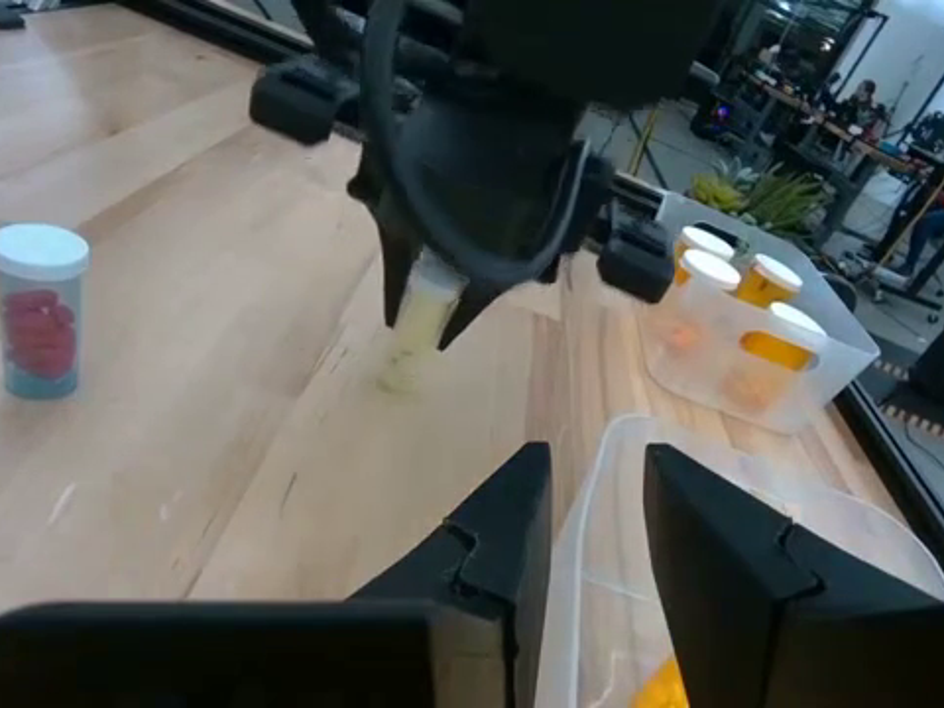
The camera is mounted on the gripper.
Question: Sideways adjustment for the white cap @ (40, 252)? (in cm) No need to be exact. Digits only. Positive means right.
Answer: -18

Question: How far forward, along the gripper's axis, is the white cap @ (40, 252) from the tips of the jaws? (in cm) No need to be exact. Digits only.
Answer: 11

